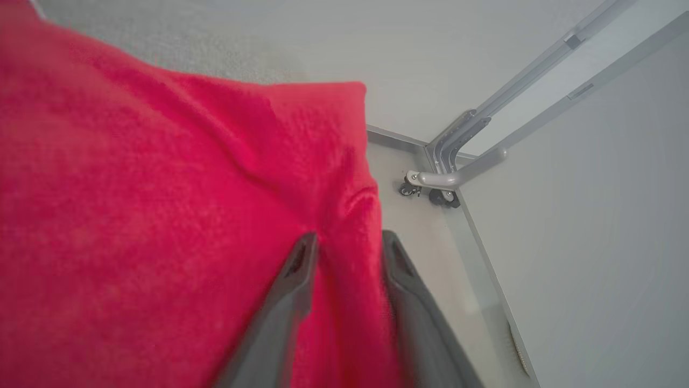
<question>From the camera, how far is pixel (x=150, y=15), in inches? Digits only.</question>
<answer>6.9</answer>
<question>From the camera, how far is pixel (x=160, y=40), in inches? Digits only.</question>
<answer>6.6</answer>
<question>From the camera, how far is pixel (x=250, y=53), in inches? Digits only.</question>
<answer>8.4</answer>
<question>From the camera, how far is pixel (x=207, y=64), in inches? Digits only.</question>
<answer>7.0</answer>
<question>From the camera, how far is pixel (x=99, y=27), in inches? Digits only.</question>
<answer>5.7</answer>
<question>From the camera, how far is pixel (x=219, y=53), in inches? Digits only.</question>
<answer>7.6</answer>
